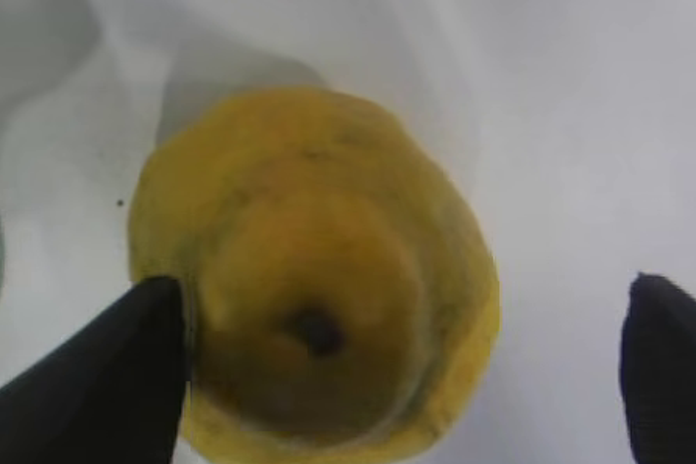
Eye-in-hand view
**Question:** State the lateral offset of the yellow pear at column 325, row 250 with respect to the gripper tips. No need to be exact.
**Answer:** left 11 mm

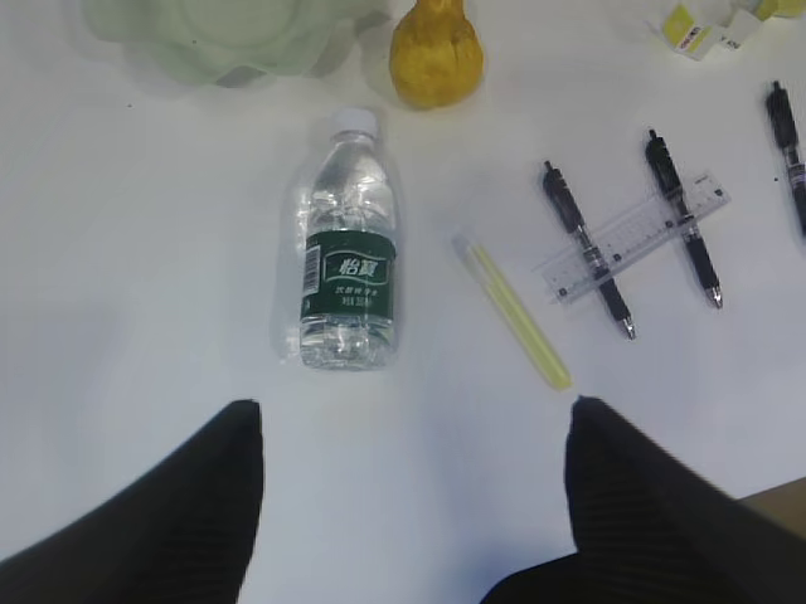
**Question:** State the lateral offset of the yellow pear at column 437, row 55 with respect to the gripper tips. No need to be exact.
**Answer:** right 19 mm

